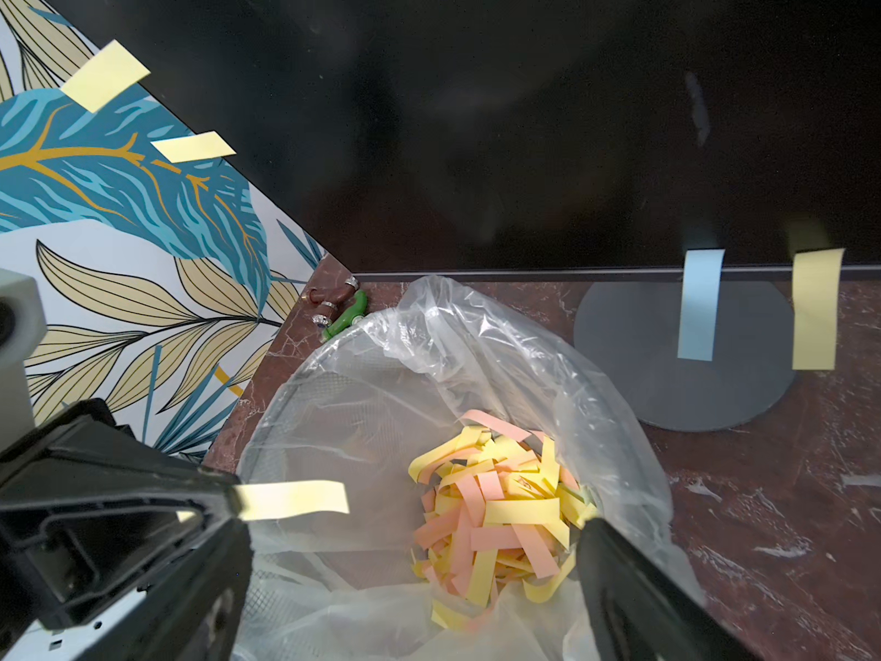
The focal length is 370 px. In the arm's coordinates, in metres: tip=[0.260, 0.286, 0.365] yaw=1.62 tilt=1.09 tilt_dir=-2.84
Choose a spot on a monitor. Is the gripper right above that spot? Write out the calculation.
Monitor: pixel (580, 114)
Going straight down, the gripper lands at: (555, 567)
Error right in the image ≈ 0.074 m
Error up in the image ≈ 0.166 m
Image right, in the arm's axes = (cos(yaw), sin(yaw)) = (cos(1.62), sin(1.62)) = (-0.049, 0.999)
Image up, in the arm's axes = (-sin(yaw), cos(yaw)) = (-0.999, -0.049)
Move = error right × image right + error up × image up = 0.074 × (-0.049, 0.999) + 0.166 × (-0.999, -0.049) = (-0.169, 0.066) m
Goal = tip + move = (0.260, 0.286) + (-0.169, 0.066) = (0.091, 0.352) m
Length of the move = √((-0.169)² + 0.066²) = 0.181 m
Lined up (within 0.02 m)? 0.181 ≥ 0.02, so no
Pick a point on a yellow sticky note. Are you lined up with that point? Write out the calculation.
Yellow sticky note: pixel (293, 499)
Going straight down, the gripper lands at: (555, 567)
Error right in the image ≈ -0.074 m
Error up in the image ≈ 0.019 m
Image right, in the arm's axes = (cos(yaw), sin(yaw)) = (cos(1.62), sin(1.62)) = (-0.049, 0.999)
Image up, in the arm's axes = (-sin(yaw), cos(yaw)) = (-0.999, -0.049)
Move = error right × image right + error up × image up = -0.074 × (-0.049, 0.999) + 0.019 × (-0.999, -0.049) = (-0.015, -0.075) m
Goal = tip + move = (0.260, 0.286) + (-0.015, -0.075) = (0.245, 0.211) m
Length of the move = √((-0.015)² + (-0.075)²) = 0.076 m
Lined up (within 0.02 m)? 0.076 ≥ 0.02, so no
